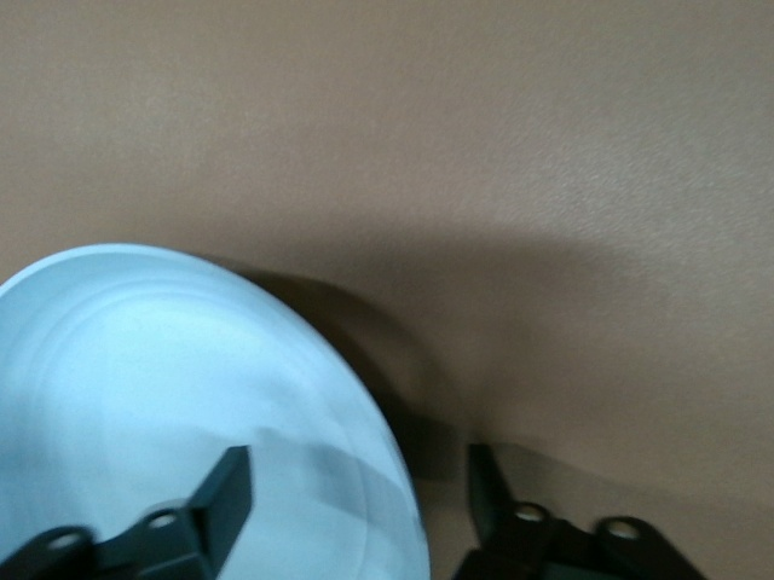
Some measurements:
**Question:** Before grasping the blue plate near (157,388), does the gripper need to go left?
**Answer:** yes

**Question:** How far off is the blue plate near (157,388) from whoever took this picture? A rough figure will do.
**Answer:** approx. 0.18 m

